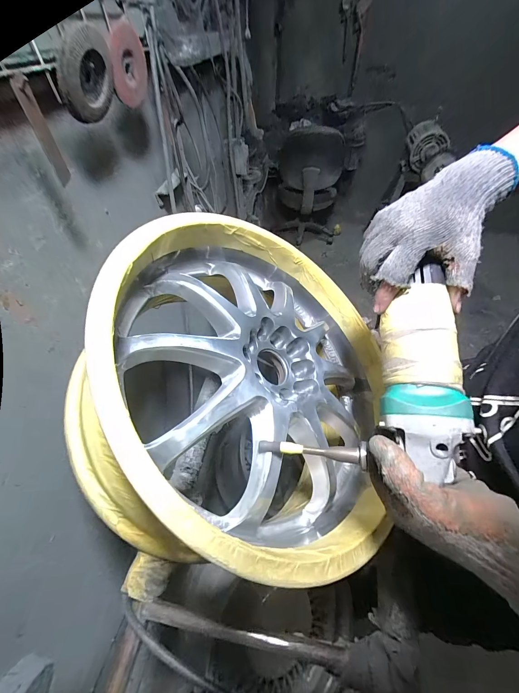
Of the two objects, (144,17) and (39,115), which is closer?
(39,115)

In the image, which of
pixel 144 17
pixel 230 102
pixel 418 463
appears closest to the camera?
pixel 418 463

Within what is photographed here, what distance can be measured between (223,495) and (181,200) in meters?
0.856

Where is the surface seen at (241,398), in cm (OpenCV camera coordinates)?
(-2.2, 6.1, 32.4)

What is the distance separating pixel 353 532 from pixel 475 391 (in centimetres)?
20.9

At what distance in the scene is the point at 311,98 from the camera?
155.6 centimetres

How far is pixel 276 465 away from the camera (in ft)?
1.034

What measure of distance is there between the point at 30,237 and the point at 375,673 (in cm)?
68.5

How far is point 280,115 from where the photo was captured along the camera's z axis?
157.0cm

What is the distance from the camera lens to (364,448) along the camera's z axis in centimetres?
27.0

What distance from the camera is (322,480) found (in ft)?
1.260

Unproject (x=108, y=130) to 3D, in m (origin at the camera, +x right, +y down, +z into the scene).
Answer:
(-0.258, -0.370, 0.467)

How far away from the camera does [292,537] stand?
0.343 meters

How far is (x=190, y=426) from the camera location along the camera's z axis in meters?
0.287

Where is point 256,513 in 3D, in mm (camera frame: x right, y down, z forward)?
(-3, 184, 301)

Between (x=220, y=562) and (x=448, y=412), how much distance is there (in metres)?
0.224

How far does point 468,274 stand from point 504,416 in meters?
0.138

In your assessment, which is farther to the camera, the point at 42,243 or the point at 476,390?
the point at 42,243

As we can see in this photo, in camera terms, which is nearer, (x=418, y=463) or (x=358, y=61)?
(x=418, y=463)

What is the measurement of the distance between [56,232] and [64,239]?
1.6 cm

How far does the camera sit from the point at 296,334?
0.446 metres

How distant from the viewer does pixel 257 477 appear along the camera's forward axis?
0.309 meters

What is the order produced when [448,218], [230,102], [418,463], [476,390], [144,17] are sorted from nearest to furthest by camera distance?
[418,463]
[448,218]
[476,390]
[144,17]
[230,102]
